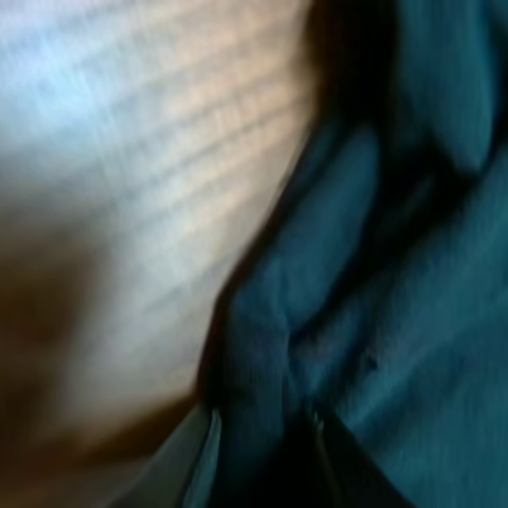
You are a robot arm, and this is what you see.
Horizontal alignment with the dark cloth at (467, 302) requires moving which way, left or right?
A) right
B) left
A) right
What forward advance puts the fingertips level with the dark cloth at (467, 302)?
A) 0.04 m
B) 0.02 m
A) 0.04 m
